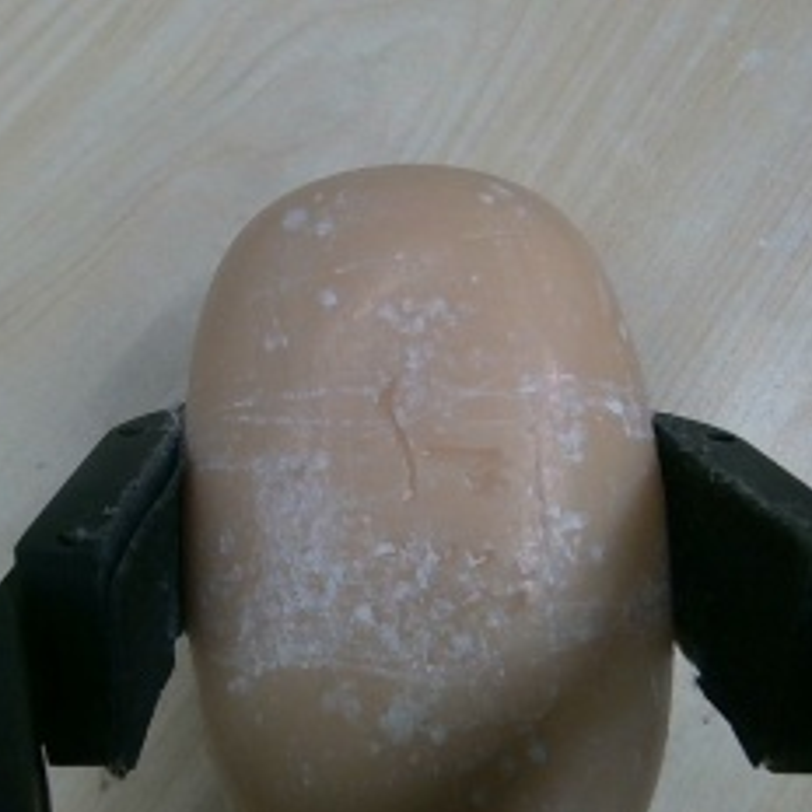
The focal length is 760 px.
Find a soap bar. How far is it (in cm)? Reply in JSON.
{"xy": [428, 582], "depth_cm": 7.2}
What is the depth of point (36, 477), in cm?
13.6
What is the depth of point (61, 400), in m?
0.139
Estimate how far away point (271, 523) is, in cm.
7.6
